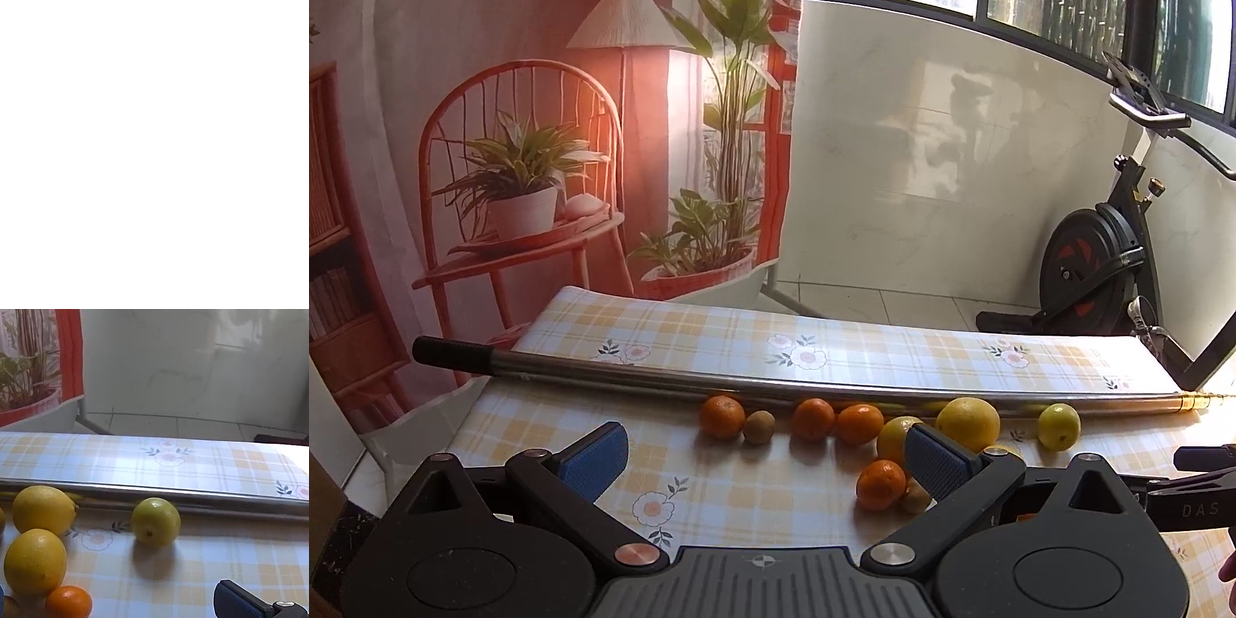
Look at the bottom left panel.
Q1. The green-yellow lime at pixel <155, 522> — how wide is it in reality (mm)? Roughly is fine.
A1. 48

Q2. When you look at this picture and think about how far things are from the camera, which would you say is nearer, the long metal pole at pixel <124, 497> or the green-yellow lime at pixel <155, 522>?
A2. green-yellow lime

